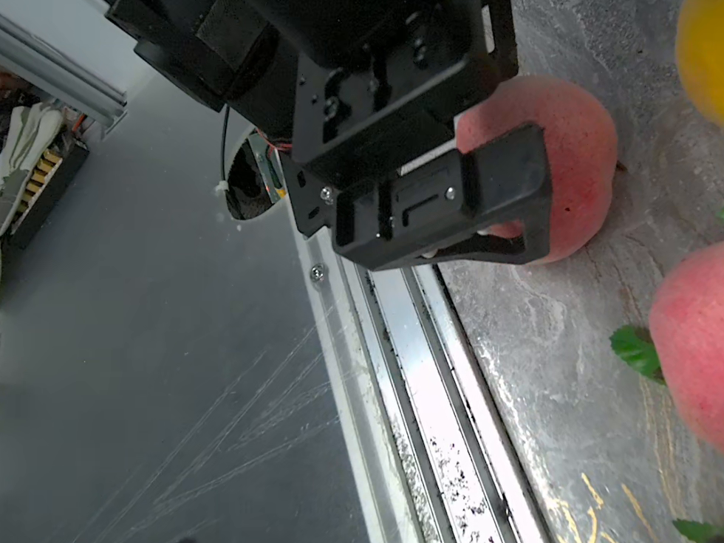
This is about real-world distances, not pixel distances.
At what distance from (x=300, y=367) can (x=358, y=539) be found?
10.8 cm

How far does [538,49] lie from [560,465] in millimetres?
229

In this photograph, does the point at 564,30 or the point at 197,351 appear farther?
the point at 197,351

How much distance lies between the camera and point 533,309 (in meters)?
0.244

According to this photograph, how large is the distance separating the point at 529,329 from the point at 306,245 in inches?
7.15

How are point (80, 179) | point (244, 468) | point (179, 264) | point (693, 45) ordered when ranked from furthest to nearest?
point (80, 179), point (179, 264), point (244, 468), point (693, 45)

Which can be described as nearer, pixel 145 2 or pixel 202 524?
pixel 145 2

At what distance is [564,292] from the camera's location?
0.236m

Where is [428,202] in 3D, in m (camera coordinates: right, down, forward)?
(0.020, -0.018, 0.141)

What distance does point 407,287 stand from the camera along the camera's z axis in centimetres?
30.3

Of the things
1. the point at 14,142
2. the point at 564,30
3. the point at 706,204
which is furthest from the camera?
the point at 14,142

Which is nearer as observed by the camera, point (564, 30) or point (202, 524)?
point (564, 30)

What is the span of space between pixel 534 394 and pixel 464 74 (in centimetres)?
16.0

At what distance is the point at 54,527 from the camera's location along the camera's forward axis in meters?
0.450

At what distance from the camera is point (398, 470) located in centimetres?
26.3

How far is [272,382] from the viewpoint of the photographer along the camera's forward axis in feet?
1.130

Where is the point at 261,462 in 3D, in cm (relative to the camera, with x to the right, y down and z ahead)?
(-5.9, 11.2, 32.6)

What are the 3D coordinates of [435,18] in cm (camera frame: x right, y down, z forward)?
(2.0, -6.0, 12.8)

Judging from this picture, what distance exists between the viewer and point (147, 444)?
1.339 ft

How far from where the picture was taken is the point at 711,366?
0.131 meters

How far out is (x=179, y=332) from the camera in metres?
0.431

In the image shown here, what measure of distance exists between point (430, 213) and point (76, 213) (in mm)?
605

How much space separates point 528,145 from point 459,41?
31 mm
